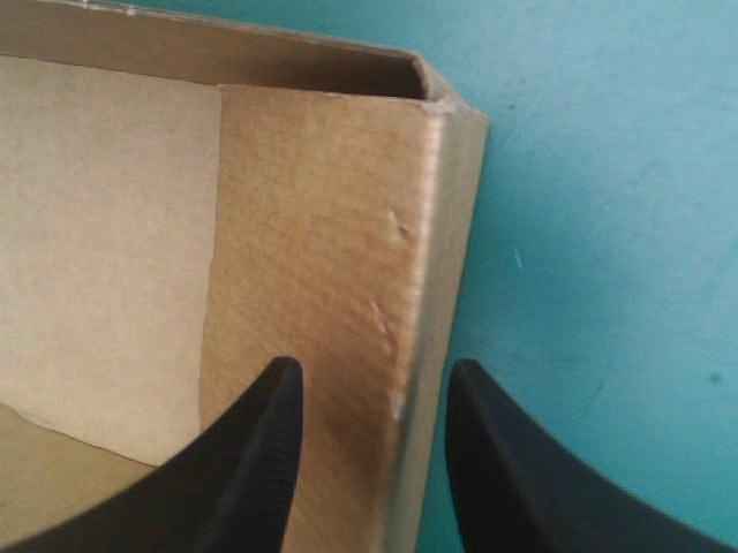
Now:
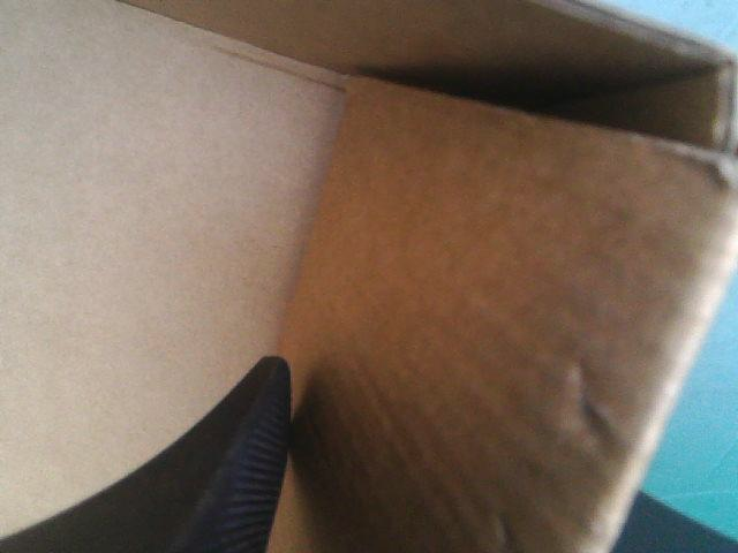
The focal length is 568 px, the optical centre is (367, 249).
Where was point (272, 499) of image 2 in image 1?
on the gripper
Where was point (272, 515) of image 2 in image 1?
on the gripper
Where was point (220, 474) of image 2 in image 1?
on the gripper
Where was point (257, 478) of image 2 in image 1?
on the gripper
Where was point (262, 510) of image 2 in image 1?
on the gripper
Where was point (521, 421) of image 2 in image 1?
on the gripper
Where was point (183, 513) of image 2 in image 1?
on the gripper
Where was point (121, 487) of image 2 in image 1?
on the gripper
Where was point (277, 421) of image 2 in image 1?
on the gripper
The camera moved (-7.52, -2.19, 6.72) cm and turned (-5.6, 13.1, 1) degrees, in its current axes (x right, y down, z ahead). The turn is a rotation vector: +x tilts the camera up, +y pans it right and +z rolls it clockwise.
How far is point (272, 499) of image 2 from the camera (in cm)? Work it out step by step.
Match in image 1: it moves with the camera, so can't triangulate
Depth ≈ 10.5 cm
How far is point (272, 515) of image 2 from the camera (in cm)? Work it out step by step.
Match in image 1: it moves with the camera, so can't triangulate
Depth ≈ 10.6 cm
